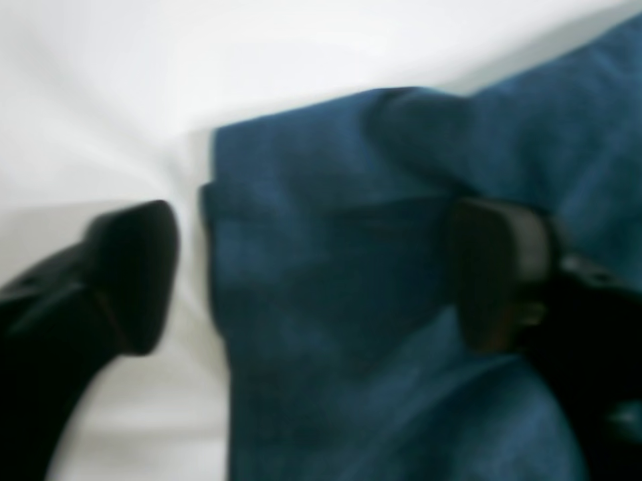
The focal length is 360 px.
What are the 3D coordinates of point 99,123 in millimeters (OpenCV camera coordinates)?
(-76, -40, 125)

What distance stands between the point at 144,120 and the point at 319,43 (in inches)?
2.63

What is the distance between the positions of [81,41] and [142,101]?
2.8 centimetres

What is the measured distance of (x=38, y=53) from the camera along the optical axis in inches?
4.84

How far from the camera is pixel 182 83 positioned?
12.6 cm

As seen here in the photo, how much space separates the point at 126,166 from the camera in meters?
0.13

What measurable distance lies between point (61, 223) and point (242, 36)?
9.3 cm

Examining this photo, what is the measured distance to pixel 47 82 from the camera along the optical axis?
4.88 inches

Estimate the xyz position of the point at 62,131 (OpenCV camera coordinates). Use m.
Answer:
(-0.090, -0.038, 0.126)

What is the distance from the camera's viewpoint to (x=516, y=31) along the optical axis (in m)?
0.13

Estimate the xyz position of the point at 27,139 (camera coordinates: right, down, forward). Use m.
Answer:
(-0.103, -0.035, 0.127)

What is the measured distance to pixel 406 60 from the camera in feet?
0.42

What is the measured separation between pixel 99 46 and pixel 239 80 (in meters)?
0.05

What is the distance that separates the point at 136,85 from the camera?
0.12m

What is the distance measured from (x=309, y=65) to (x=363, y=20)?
0.96 inches

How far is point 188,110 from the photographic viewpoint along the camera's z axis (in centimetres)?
12.7

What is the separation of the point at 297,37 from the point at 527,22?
8.2 centimetres

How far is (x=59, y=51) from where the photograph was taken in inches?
4.83
